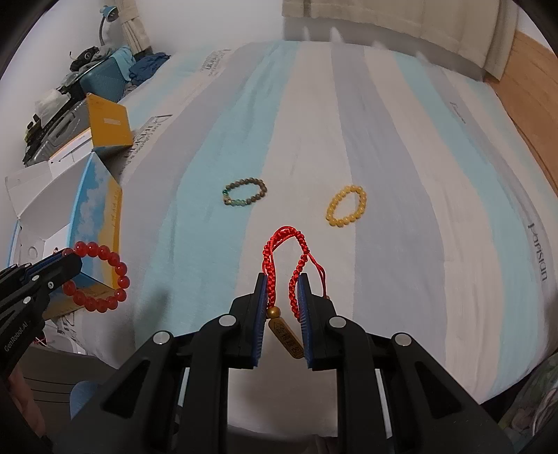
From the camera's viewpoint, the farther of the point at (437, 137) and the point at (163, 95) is the point at (163, 95).
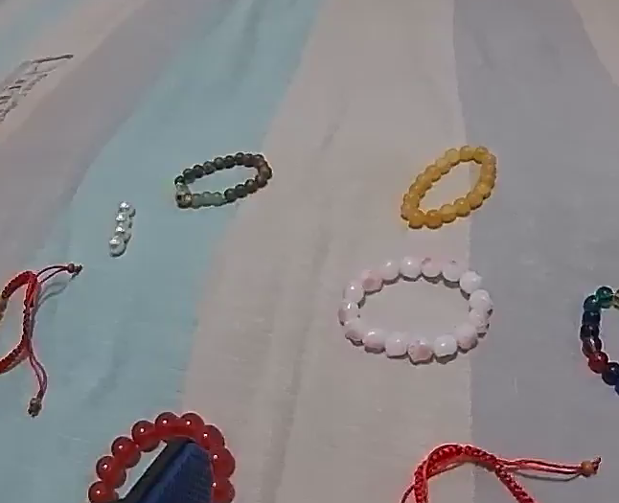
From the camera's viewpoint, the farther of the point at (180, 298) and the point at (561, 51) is the point at (561, 51).
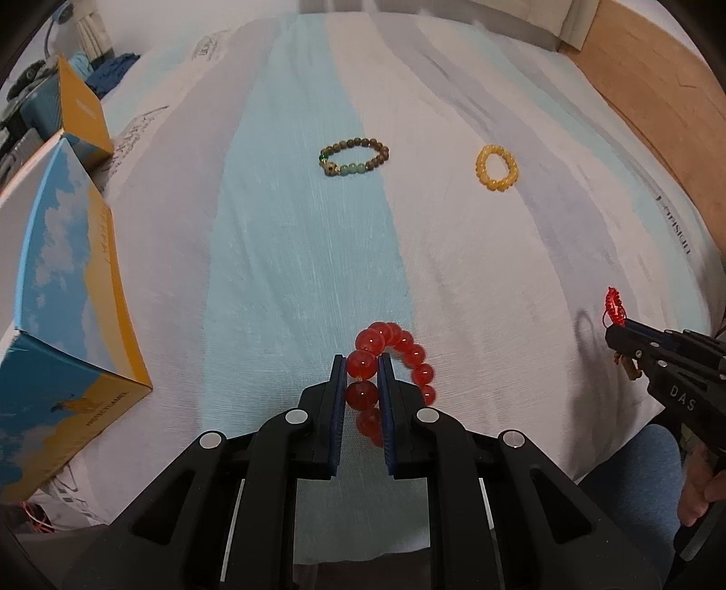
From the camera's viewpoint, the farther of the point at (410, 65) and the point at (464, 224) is the point at (410, 65).
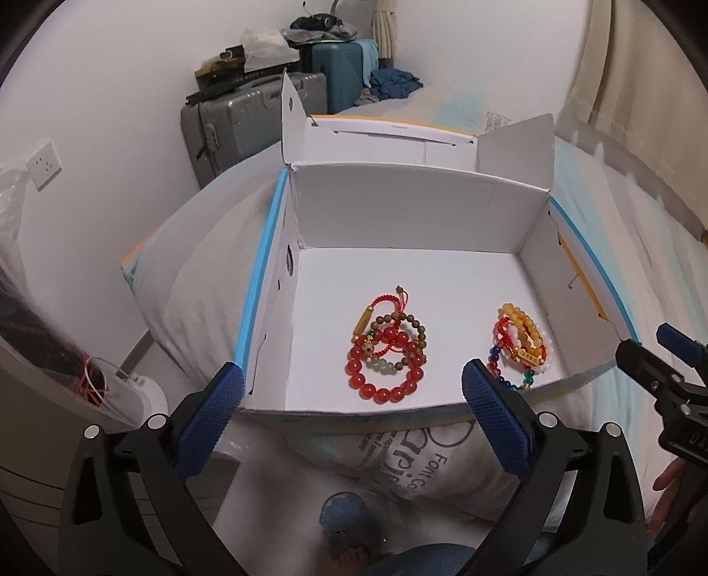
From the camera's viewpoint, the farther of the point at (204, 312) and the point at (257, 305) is the point at (204, 312).
